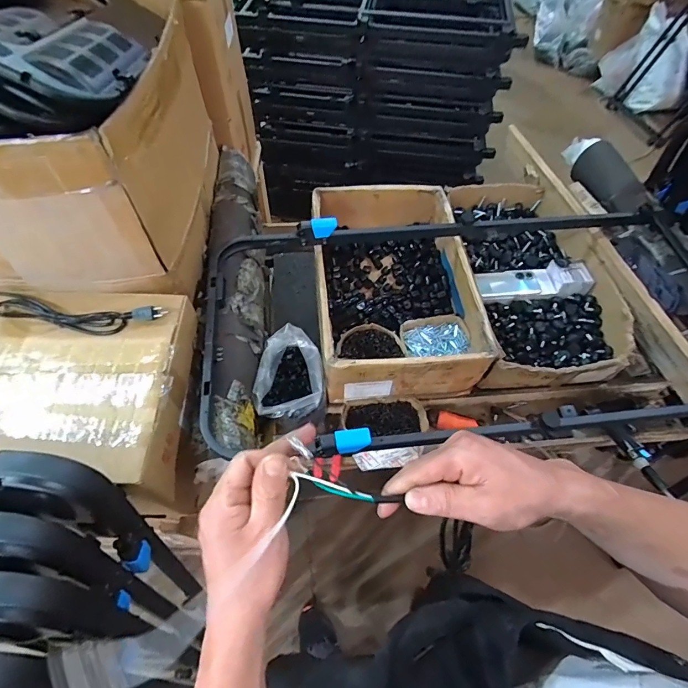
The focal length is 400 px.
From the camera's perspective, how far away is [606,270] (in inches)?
39.00

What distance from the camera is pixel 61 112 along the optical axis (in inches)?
20.45

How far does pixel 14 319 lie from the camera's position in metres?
0.705

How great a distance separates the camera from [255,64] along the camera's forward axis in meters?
1.532

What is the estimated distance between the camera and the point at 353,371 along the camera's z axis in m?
0.791

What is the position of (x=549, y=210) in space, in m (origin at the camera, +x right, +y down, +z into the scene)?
(0.614, -0.399, 1.209)

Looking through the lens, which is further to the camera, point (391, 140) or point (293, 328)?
point (391, 140)

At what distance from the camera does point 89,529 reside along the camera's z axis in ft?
1.757

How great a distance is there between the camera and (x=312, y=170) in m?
1.915

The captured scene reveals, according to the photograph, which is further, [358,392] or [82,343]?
[358,392]

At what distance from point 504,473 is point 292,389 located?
60.3 centimetres

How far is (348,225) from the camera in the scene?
1114 millimetres

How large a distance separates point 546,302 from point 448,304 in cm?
24.4

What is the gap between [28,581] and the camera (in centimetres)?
43.4

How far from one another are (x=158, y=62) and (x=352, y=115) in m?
1.110

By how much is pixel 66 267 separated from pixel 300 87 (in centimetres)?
127.4

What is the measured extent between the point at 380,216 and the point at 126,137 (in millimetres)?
673

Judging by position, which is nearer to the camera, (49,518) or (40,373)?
(49,518)

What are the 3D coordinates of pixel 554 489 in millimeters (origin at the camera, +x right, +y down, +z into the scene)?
(173, 119, 332)

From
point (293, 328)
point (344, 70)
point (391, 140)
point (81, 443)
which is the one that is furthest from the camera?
point (391, 140)

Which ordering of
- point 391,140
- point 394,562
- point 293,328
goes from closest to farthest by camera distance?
point 293,328, point 394,562, point 391,140

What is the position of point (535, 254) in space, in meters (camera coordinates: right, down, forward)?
(0.532, -0.249, 1.126)

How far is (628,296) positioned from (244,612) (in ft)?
3.354
